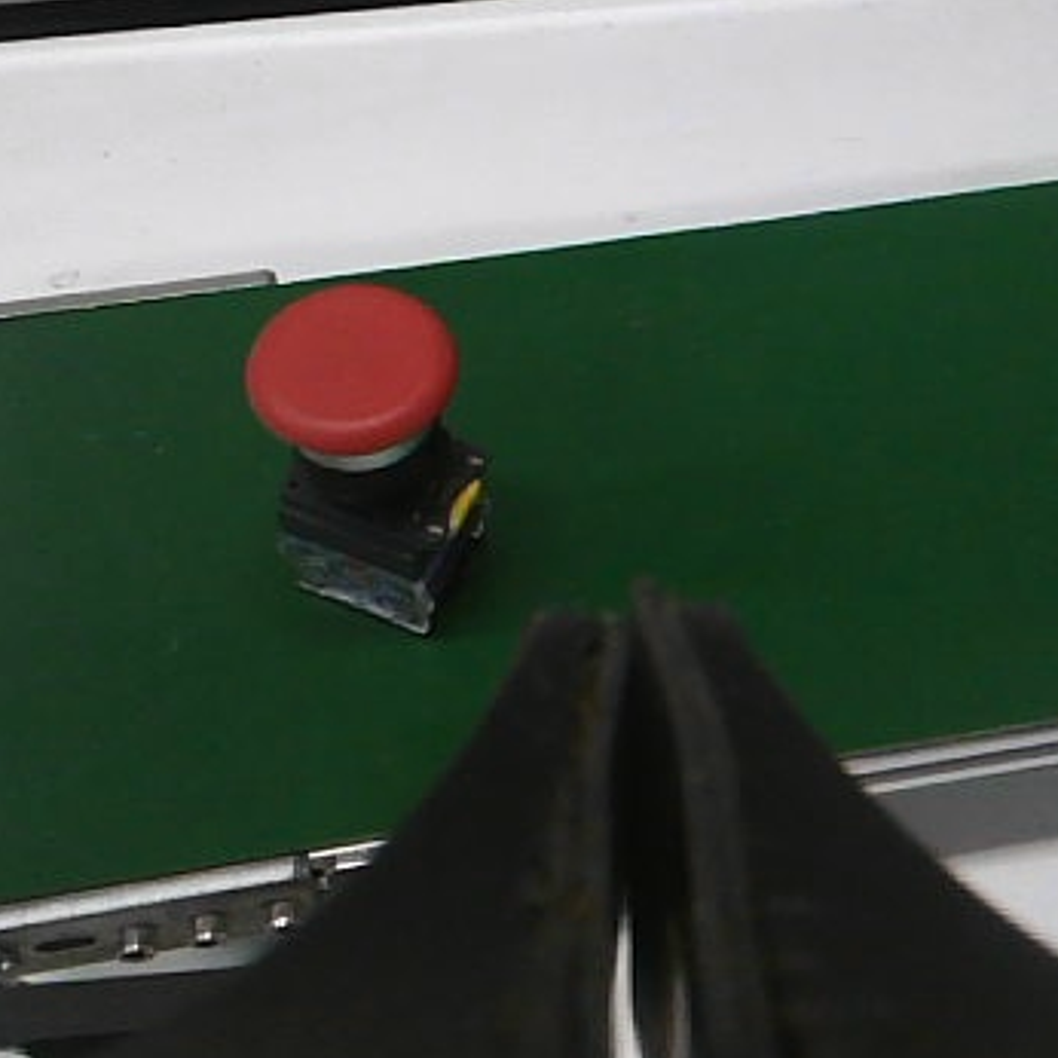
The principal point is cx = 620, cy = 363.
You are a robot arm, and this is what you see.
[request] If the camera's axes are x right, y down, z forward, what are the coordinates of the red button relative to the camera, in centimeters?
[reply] [-5.0, 0.1, 27.8]
